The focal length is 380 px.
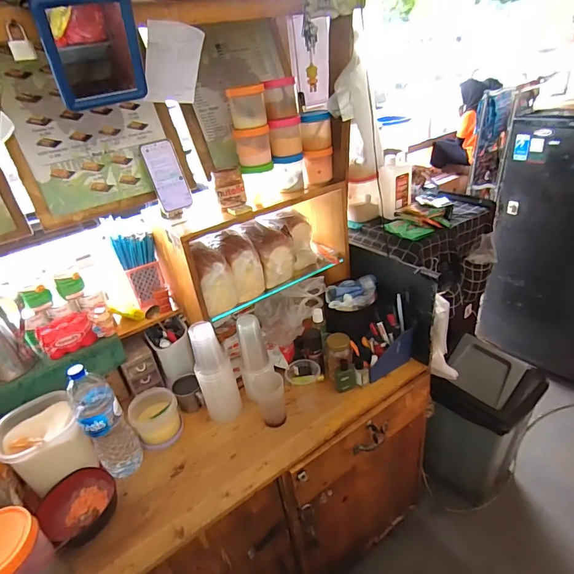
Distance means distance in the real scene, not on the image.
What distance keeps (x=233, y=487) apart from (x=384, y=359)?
0.52m

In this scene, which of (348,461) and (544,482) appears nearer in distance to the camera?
(348,461)

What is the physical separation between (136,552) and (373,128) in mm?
1083

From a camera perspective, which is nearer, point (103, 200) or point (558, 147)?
point (103, 200)

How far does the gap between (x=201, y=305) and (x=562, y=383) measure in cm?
202.7

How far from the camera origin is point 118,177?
90.1 centimetres

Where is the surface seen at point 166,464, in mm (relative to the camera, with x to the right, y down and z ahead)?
(-299, 440, 952)

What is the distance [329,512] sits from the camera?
3.825 ft

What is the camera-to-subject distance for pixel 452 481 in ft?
5.12

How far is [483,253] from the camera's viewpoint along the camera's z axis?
1.34 metres

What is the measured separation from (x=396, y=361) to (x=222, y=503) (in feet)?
1.95

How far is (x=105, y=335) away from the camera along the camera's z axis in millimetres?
1048

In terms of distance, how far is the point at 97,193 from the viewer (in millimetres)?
878

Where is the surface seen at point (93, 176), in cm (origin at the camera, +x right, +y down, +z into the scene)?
(-44.0, -25.1, 87.5)

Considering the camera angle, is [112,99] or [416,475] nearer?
[112,99]

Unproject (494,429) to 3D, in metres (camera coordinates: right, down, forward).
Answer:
(0.718, 0.492, 1.329)

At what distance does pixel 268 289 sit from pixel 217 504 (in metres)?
0.56

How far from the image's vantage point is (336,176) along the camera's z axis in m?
1.10

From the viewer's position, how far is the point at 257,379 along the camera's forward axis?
0.98 meters

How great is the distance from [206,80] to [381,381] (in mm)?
938

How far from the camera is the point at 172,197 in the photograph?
0.94 metres

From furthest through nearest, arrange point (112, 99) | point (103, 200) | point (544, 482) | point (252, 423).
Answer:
1. point (544, 482)
2. point (252, 423)
3. point (103, 200)
4. point (112, 99)

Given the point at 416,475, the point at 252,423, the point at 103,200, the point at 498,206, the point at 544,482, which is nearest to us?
the point at 103,200
